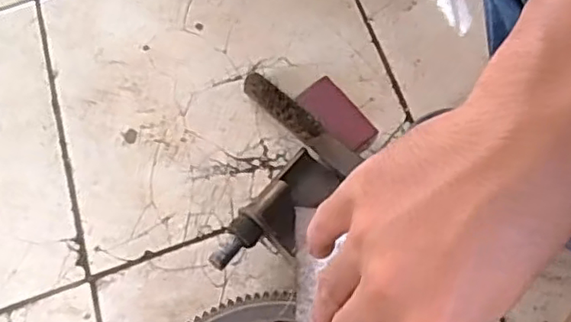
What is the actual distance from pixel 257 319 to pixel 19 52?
481mm

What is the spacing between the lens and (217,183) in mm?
735

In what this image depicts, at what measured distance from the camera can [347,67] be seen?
0.76 meters

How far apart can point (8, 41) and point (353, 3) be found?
0.46 m

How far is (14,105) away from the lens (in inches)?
31.45

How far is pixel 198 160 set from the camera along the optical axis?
2.452 ft

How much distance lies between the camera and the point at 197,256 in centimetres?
70.5

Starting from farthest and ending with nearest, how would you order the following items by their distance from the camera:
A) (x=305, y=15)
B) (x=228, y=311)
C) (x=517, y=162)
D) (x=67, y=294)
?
(x=305, y=15), (x=67, y=294), (x=228, y=311), (x=517, y=162)

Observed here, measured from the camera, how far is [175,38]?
2.672ft

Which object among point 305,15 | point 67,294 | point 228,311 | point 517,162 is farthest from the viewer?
point 305,15

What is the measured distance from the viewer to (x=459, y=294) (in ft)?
0.67

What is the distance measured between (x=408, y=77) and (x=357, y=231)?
1.824 feet

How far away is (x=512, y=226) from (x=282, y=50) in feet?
2.02

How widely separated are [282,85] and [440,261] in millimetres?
580

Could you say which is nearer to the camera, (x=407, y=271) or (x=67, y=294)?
(x=407, y=271)

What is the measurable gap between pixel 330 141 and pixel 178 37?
0.26 metres

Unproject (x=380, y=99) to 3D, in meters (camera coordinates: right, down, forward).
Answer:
(0.118, -0.076, 0.742)

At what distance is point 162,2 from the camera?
2.728 ft

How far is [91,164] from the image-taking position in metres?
0.76

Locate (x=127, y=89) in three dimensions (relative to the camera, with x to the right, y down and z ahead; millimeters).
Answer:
(-196, -91, 795)

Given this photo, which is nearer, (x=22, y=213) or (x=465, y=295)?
(x=465, y=295)

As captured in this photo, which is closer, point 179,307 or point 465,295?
point 465,295

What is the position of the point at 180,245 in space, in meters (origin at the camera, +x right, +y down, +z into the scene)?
(-0.117, 0.095, 0.716)
